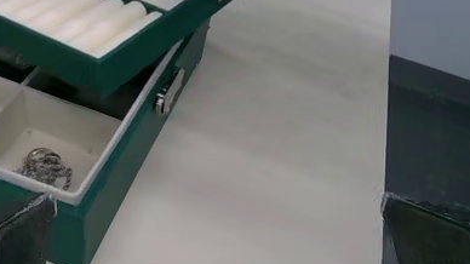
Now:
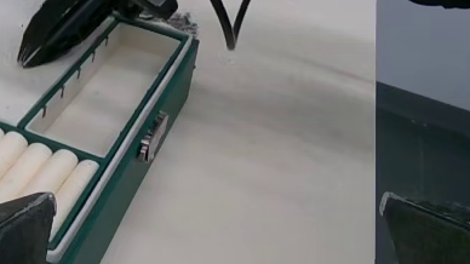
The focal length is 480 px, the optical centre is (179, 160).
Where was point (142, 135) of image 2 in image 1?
[158, 87]
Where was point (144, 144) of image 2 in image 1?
[160, 97]
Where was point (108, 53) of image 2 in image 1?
hidden
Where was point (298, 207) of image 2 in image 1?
[311, 163]
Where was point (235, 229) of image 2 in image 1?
[249, 183]
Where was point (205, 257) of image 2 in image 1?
[219, 208]
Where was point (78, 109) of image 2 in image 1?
hidden
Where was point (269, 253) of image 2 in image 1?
[282, 206]
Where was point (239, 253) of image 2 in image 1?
[252, 205]
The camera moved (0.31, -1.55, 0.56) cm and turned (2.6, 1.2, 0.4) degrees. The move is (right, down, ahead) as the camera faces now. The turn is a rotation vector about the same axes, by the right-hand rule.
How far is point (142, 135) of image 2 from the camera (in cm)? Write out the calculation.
Match in image 1: (158, 87)
Lens distortion: small
With the camera's turn undone = (158, 87) rotated by (-2.6, -1.2, -0.4) degrees = (148, 109)
Disparity in y = 109 - 135 = -26 px
Pixels from centre = 109 - 160 = -51 px
Depth = (focal length * move down - pixels from centre * move ahead) / disparity = (480 * (-1.55) - (-51) * 0.56) / (-26) = (-744 - (-28.56)) / (-26) = -715.44 / (-26) = 27.5 cm
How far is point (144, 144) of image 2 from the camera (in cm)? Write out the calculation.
Match in image 1: (160, 97)
Lens distortion: small
With the camera's turn undone = (160, 97) rotated by (-2.6, -1.2, -0.4) degrees = (150, 119)
Disparity in y = 119 - 144 = -25 px
Pixels from centre = 119 - 160 = -41 px
Depth = (focal length * move down - pixels from centre * move ahead) / disparity = (480 * (-1.55) - (-41) * 0.56) / (-25) = (-744 - (-22.96)) / (-25) = -721.04 / (-25) = 28.8 cm
